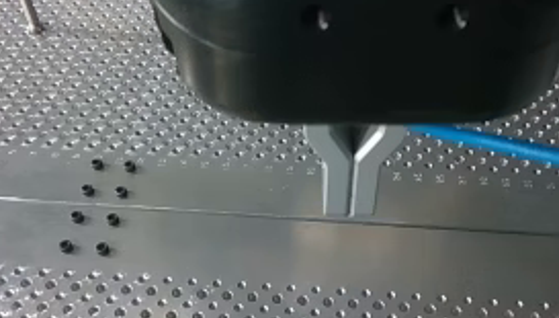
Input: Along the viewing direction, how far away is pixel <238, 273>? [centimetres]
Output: 50.5 cm, roughly.
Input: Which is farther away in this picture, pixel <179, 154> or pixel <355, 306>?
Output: Pixel <179, 154> is farther.
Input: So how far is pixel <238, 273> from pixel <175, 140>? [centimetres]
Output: Roughly 16.3 cm in a straight line.
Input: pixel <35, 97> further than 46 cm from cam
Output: yes
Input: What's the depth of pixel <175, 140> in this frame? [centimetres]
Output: 60.4 cm or so.
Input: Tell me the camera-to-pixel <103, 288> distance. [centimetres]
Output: Somewhere near 50.2 cm.
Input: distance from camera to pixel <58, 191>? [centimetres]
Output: Looks like 56.4 cm.
